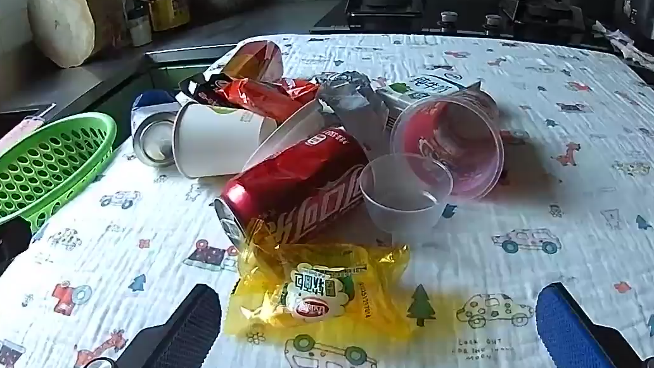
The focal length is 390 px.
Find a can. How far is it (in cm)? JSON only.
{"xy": [296, 190], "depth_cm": 25.3}
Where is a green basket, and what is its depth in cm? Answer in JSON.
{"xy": [43, 170], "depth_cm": 48.0}
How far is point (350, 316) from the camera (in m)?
0.197
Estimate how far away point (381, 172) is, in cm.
30.1
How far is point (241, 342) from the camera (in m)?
0.218
